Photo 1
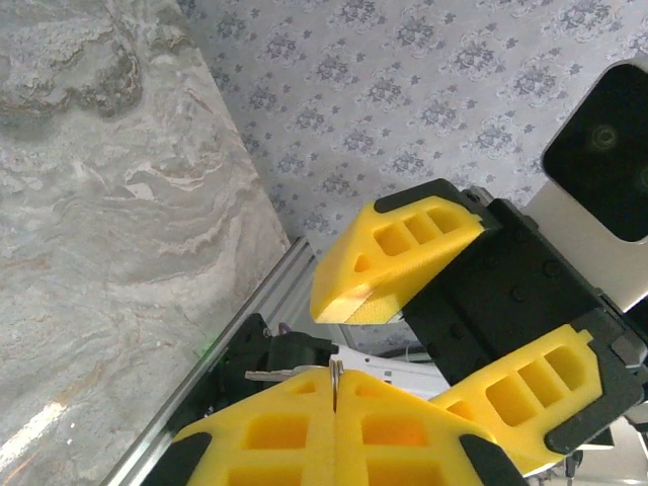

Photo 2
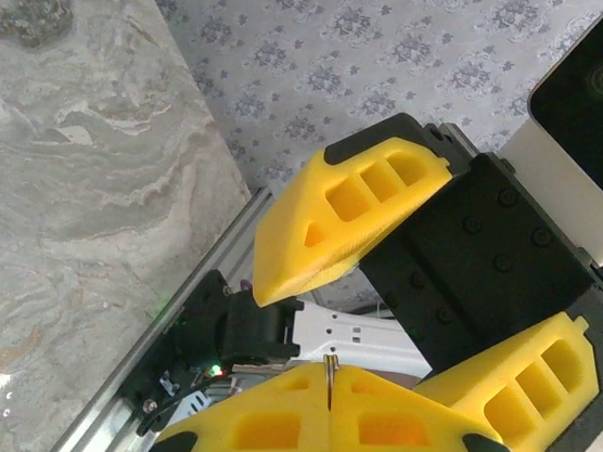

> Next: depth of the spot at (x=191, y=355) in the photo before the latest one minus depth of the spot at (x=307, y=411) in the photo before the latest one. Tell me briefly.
The spot at (x=191, y=355) in the photo before the latest one is 0.395m farther back.
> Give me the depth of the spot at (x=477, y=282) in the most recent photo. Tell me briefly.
About 0.145m from the camera.
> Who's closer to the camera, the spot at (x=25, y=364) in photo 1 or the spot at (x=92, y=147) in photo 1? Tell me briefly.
The nearer one is the spot at (x=25, y=364) in photo 1.
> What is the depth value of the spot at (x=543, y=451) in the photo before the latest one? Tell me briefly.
Approximately 0.094m.
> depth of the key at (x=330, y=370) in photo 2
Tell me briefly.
Its depth is about 0.085m.
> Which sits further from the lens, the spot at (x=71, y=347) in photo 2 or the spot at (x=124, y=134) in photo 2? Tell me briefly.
The spot at (x=124, y=134) in photo 2, by depth.
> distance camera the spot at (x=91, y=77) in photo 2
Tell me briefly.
It's 0.460m away.
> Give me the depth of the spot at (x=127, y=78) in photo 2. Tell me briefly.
Close to 0.503m.
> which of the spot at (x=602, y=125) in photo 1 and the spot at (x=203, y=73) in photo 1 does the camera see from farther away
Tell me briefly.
The spot at (x=203, y=73) in photo 1 is further away.
